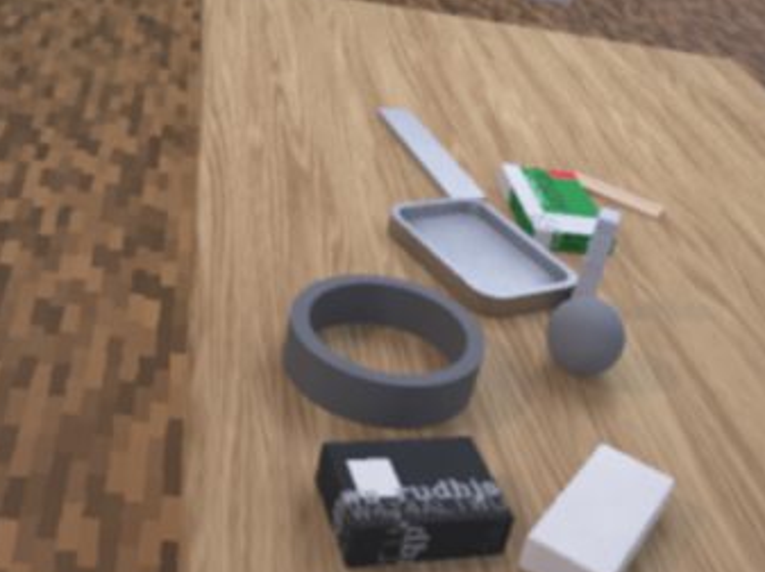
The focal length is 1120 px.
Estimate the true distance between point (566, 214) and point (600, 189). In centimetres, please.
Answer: 8.1
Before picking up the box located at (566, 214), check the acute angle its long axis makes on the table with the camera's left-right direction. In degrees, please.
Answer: 82
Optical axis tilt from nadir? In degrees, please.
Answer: 60
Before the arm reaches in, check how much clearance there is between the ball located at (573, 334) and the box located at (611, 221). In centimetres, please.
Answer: 3.4
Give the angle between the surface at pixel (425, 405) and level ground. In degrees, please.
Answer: 90
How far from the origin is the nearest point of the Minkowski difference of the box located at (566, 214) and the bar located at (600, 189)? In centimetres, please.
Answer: 0.7
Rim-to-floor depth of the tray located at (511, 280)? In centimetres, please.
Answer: 0.9
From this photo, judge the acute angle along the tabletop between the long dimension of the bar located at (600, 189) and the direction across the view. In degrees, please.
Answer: 31
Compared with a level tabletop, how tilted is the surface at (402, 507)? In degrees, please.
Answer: 0
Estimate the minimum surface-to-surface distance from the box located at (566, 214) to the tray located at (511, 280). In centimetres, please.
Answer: 1.0
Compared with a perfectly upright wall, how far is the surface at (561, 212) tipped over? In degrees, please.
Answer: 90
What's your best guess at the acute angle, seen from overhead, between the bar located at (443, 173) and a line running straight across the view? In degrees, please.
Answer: 70
